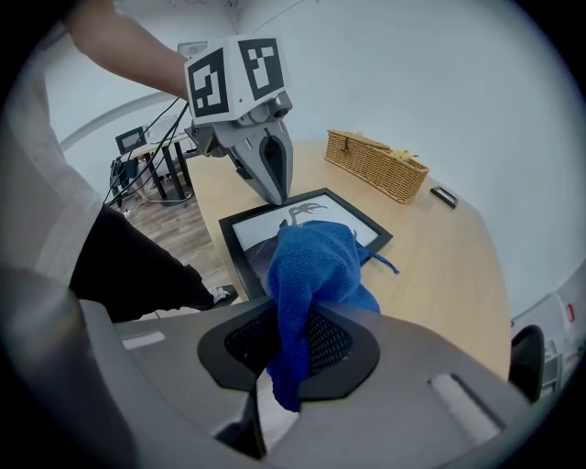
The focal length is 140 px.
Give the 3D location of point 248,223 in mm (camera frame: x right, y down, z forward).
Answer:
(-59, -11, 185)

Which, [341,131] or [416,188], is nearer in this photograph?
[416,188]

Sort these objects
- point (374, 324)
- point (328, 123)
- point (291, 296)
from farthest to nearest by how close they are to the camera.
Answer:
point (328, 123) > point (291, 296) > point (374, 324)

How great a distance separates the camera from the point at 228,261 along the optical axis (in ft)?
0.492

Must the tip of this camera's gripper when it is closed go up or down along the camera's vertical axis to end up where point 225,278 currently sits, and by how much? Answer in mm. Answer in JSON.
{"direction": "down", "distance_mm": 286}

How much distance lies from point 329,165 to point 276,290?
41.6 centimetres

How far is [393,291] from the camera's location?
0.433 ft

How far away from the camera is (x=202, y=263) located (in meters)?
0.980

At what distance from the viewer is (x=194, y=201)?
5.054ft

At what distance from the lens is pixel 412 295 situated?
12.7 cm

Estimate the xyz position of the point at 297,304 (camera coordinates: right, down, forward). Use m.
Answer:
(0.003, 0.047, 0.082)

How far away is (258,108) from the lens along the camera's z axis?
0.368 ft

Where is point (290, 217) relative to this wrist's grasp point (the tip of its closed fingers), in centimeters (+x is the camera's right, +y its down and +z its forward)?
(0.5, -7.2, 9.3)

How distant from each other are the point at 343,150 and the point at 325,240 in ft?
1.223

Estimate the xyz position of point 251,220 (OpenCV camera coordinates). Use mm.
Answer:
(-56, -15, 189)

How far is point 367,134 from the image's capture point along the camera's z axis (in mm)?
739

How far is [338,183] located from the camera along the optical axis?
312 millimetres

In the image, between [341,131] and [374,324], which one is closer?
[374,324]

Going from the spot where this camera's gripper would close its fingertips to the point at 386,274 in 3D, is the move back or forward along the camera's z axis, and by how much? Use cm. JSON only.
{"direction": "forward", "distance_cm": 4.2}

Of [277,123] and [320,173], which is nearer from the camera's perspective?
[277,123]

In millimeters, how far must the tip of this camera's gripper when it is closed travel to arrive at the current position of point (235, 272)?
64

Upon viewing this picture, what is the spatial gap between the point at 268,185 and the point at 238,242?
3.15 inches

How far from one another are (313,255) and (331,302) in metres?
0.037

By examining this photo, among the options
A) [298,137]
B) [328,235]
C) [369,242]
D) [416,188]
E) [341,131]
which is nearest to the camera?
[328,235]

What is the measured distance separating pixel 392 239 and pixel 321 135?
116.8 cm

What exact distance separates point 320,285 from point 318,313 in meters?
0.021

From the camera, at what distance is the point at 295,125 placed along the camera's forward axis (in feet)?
3.871
